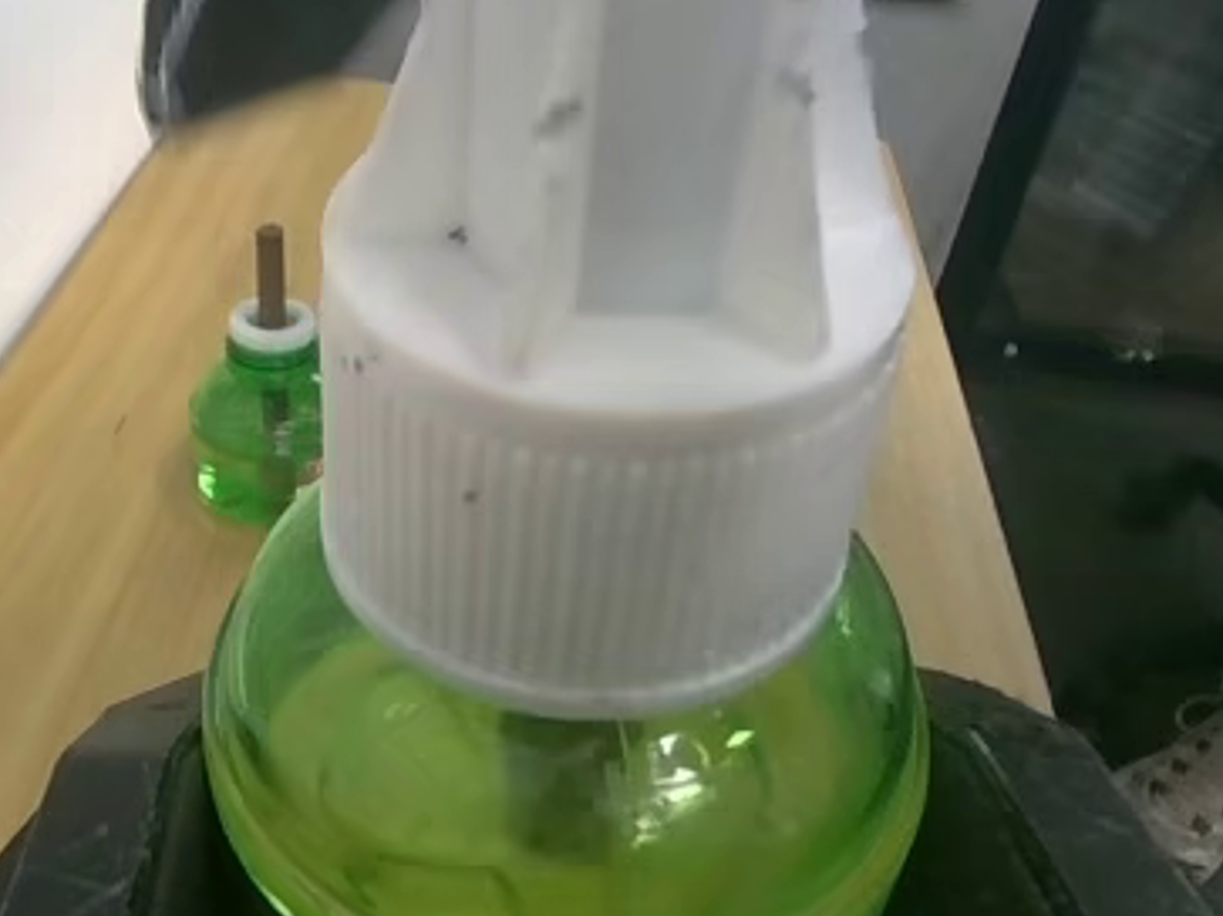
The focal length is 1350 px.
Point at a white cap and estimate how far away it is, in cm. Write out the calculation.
Pixel: (621, 274)
Endpoints: (325, 252), (907, 252)
Apparent size = 907 - 325 = 582 px
Physical size ≈ 2.6 cm
Depth = focal length × physical size / apparent size = 1350 × 2.6 / 582 = 6.0 cm
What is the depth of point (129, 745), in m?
0.08
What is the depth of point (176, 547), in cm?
33.0
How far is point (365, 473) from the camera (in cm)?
6.1
